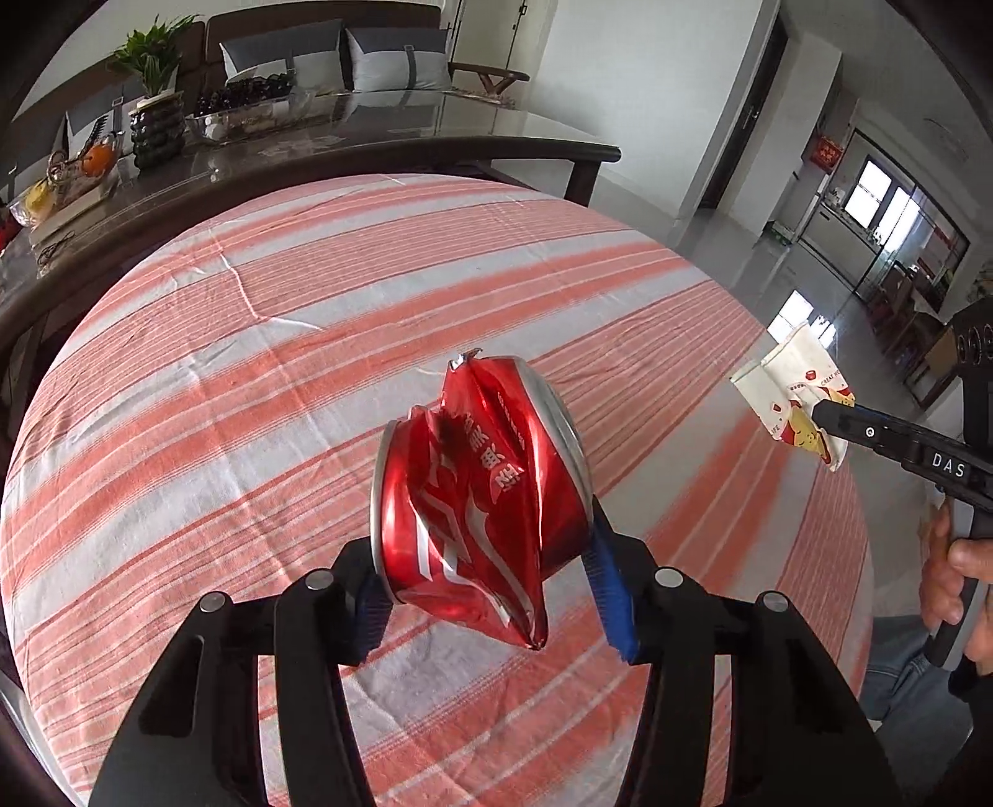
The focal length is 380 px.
If the long beige snack wrapper at (781, 385) and the crushed red can at (481, 503) got mixed up and traded places, where would the crushed red can at (481, 503) sit relative to the long beige snack wrapper at (781, 385) afterward, right or left? Answer: right
If you subtract the horizontal image position of the long beige snack wrapper at (781, 385) from that of the crushed red can at (481, 503), measured from the left edge, is the result positive? Answer: no
Cutting a taut straight cable from the camera to each object, which object, the long beige snack wrapper at (781, 385) or the crushed red can at (481, 503), gets the shorter cable? Answer: the crushed red can
